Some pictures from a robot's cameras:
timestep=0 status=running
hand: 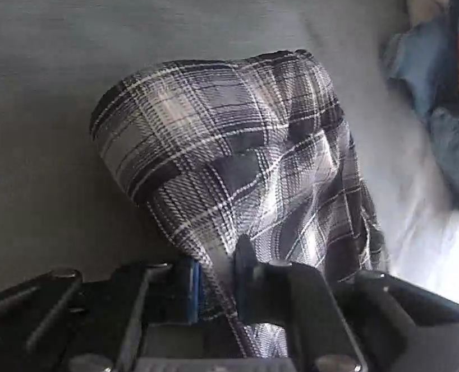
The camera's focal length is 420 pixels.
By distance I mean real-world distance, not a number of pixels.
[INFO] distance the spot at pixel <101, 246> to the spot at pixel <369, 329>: 15.7 centimeters
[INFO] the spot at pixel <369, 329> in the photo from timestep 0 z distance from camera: 7.9 centimeters
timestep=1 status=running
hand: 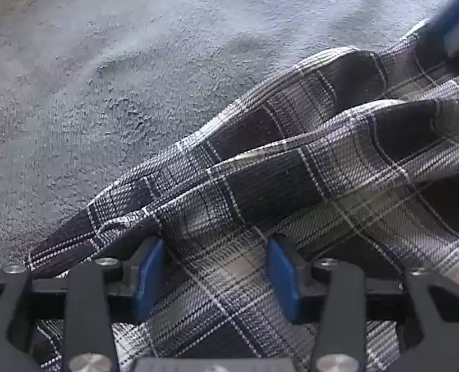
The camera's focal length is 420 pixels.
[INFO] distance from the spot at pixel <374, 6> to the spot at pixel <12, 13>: 25.5 centimeters
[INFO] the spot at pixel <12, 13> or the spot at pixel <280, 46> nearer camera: the spot at pixel <280, 46>
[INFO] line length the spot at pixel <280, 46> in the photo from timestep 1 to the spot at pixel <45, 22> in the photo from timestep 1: 16.1 centimeters
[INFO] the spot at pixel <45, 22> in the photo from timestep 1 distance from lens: 25.1 centimeters
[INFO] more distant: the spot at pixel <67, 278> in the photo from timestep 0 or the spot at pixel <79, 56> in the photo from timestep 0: the spot at pixel <79, 56> in the photo from timestep 0
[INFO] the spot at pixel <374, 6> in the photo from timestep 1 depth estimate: 23.0 centimeters
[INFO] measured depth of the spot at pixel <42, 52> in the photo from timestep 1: 23.8 centimeters
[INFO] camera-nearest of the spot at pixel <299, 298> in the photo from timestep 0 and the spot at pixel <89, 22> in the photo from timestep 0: the spot at pixel <299, 298> in the photo from timestep 0
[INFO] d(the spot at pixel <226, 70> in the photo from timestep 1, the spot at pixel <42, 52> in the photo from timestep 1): 12.2 centimeters
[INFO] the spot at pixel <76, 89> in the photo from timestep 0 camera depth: 20.1 centimeters
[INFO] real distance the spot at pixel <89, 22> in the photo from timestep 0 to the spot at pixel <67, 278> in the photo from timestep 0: 16.2 centimeters
